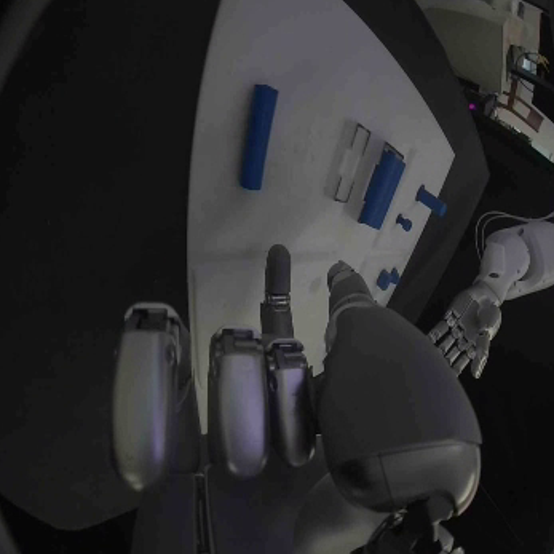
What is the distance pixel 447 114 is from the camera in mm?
218

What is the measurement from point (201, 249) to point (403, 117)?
0.221 meters

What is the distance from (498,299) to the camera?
266 millimetres

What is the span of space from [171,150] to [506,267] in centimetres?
52.0

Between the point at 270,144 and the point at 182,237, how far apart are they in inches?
3.04

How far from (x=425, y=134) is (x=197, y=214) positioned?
27.3 cm

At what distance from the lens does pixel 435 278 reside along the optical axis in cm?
56.6

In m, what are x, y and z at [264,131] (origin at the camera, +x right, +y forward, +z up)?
(-0.009, 0.120, 0.069)

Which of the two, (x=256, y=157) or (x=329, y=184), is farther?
(x=329, y=184)

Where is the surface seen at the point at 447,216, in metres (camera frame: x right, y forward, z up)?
(0.381, 0.385, 0.126)

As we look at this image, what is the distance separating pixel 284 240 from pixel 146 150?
119 millimetres

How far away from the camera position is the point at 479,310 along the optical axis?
265 millimetres

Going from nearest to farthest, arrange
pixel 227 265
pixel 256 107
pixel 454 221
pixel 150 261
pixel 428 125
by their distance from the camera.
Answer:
1. pixel 256 107
2. pixel 150 261
3. pixel 227 265
4. pixel 428 125
5. pixel 454 221

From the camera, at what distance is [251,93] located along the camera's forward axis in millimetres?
118

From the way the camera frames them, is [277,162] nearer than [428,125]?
Yes

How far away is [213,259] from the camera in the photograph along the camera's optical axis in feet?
0.520

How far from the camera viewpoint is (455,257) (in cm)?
60.4

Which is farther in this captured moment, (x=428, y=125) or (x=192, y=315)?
(x=428, y=125)

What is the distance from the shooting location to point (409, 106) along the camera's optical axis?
0.179m

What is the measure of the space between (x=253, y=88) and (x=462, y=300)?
1.369ft

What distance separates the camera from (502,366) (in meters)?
0.438

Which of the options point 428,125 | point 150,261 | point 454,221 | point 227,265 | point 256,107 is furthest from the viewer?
point 454,221

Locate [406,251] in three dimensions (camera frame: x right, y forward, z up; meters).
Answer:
(0.221, 0.328, 0.041)
